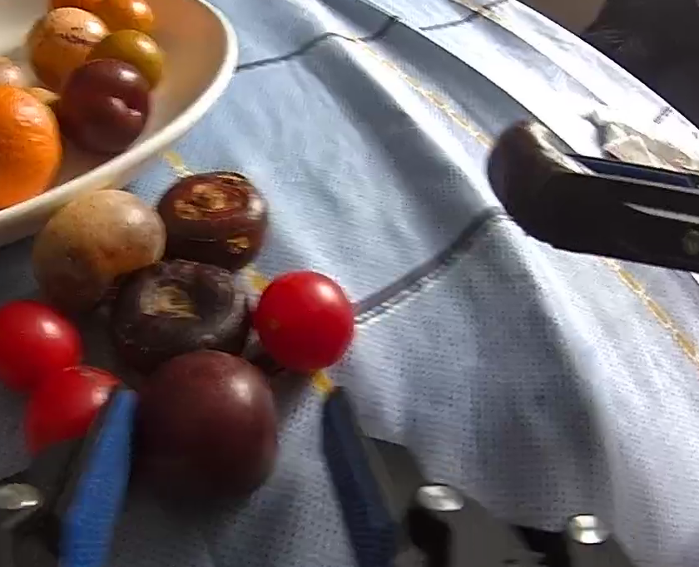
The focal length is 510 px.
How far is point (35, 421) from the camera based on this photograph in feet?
0.352

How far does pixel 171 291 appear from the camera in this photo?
0.480 ft

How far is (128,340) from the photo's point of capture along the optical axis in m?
0.134

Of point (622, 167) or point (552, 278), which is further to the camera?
point (552, 278)

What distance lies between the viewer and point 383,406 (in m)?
0.156

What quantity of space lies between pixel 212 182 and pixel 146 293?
5.5 cm

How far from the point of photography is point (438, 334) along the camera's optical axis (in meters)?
0.176

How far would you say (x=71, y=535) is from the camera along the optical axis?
63 mm

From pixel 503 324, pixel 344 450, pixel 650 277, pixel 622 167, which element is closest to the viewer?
pixel 344 450

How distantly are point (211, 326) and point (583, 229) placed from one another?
4.05 inches

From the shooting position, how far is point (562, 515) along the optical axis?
0.440 feet

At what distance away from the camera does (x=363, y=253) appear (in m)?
0.196

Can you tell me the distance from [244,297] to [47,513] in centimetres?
9.4

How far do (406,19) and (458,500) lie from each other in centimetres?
36.1

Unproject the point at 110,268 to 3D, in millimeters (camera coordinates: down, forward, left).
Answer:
(-4, 138, 69)

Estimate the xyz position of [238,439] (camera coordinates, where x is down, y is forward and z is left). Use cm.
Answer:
(3.6, 11.1, 2.4)

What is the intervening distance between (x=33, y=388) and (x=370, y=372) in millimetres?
102

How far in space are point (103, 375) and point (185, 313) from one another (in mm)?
31

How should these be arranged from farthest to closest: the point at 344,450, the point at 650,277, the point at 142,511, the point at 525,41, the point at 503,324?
the point at 525,41, the point at 650,277, the point at 503,324, the point at 142,511, the point at 344,450

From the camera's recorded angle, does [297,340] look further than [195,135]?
No

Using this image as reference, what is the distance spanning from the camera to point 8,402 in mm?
130

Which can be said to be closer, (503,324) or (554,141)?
(554,141)

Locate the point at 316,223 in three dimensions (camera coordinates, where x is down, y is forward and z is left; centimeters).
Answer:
(-2.4, 20.2, 1.3)
